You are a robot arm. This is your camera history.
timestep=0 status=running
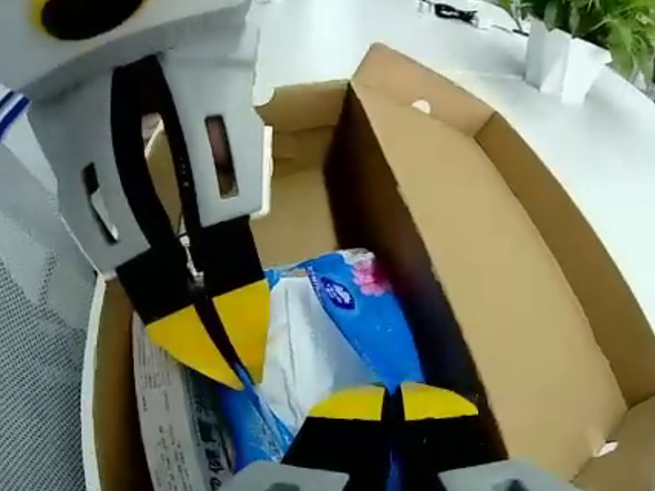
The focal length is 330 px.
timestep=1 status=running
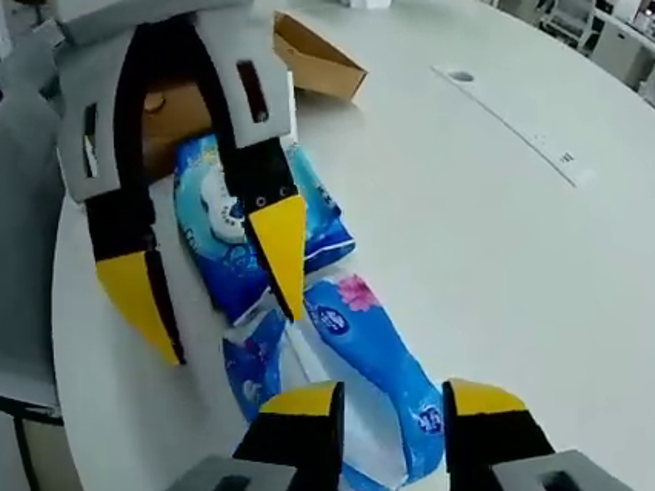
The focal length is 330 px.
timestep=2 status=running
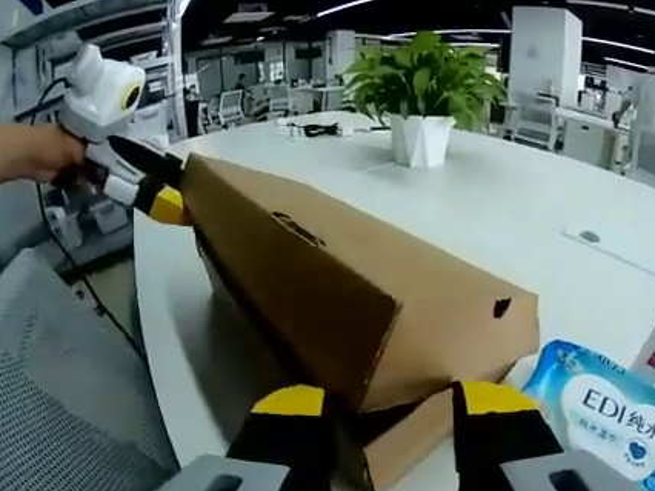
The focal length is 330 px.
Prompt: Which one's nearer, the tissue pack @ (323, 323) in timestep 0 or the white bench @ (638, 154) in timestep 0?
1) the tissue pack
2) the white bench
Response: 1

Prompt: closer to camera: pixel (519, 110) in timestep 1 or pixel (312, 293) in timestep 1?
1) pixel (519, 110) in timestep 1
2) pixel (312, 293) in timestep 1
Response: 2

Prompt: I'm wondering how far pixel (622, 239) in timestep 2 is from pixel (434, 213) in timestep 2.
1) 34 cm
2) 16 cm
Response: 1

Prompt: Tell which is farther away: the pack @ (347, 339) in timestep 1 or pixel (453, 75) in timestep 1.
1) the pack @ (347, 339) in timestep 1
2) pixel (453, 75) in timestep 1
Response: 2

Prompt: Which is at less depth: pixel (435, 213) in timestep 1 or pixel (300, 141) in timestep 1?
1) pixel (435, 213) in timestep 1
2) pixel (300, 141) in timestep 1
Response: 1

